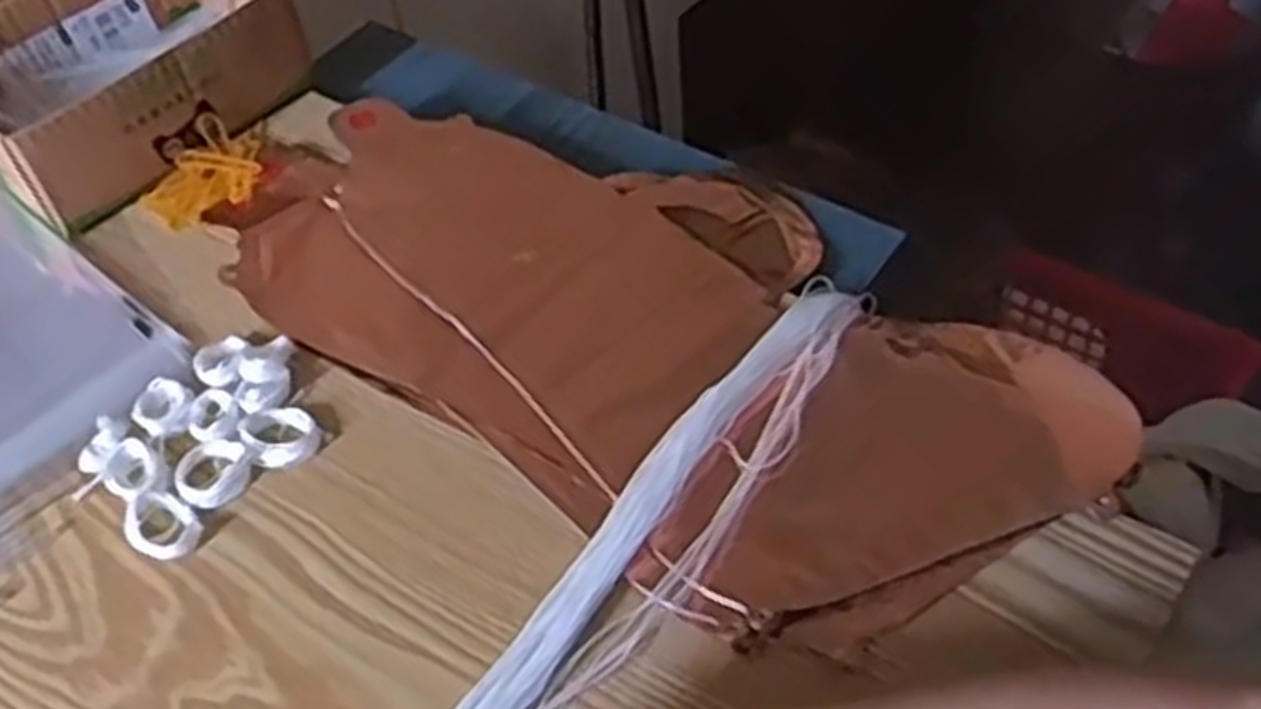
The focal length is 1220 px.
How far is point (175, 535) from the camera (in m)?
0.53
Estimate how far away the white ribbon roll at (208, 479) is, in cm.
55.3
